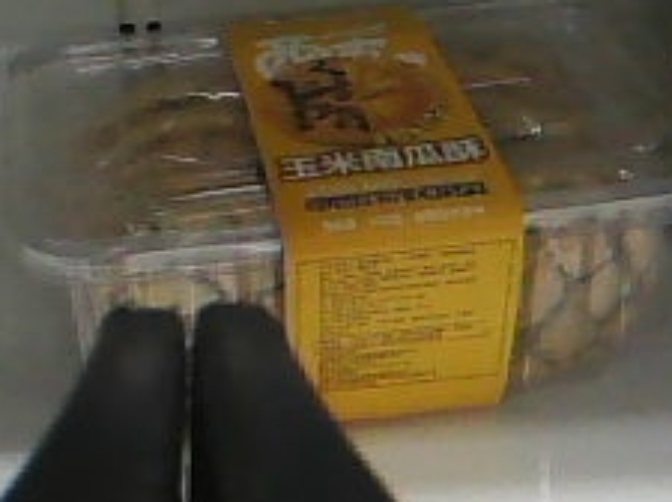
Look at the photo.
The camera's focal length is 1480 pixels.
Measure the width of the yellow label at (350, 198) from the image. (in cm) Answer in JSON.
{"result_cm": 7.3}
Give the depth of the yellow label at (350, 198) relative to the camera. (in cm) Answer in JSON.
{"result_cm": 44.2}
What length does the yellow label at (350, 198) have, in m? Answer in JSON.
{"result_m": 0.149}
